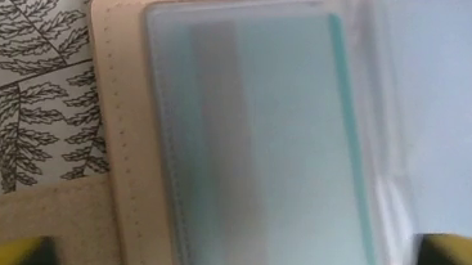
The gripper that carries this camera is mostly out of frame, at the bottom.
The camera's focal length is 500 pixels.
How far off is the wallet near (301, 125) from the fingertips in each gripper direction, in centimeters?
right: 1.8 cm, up: 0.2 cm, forward: 4.5 cm
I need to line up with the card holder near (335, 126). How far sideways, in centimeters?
right: 2.8 cm
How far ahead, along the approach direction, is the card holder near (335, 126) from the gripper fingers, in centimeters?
4.9 cm
